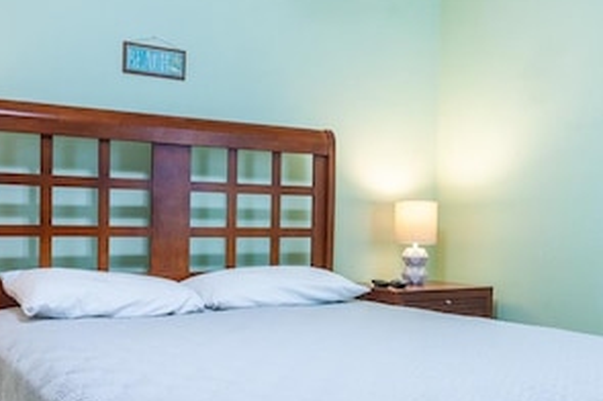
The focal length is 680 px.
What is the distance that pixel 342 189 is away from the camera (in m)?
3.55

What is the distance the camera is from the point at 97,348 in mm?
1710

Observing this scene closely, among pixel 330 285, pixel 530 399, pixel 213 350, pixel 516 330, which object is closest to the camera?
pixel 530 399

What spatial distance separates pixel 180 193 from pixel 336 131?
3.26 ft

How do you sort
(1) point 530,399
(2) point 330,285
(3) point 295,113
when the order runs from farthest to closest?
(3) point 295,113, (2) point 330,285, (1) point 530,399

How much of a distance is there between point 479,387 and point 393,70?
255 centimetres

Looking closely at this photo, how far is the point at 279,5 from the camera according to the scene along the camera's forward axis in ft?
10.9

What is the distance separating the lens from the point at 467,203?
3711 mm

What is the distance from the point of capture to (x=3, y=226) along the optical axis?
2.55m

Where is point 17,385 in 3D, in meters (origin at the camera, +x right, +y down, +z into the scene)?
(-0.68, 0.44, 1.63)

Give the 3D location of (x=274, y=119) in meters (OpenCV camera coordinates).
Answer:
(-0.13, -0.40, 3.32)

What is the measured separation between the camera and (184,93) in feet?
10.0

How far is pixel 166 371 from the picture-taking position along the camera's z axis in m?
1.48

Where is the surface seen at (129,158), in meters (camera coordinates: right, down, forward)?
(-0.73, -0.18, 2.87)

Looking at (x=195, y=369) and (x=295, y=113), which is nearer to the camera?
(x=195, y=369)

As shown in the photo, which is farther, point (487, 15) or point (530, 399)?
point (487, 15)

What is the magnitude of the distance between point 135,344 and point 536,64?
2.44 metres

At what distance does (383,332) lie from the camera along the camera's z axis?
2077 mm

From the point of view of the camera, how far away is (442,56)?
12.7 feet

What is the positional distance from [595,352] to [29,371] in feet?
4.58

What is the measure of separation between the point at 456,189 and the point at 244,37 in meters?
1.44

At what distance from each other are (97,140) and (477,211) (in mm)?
2001
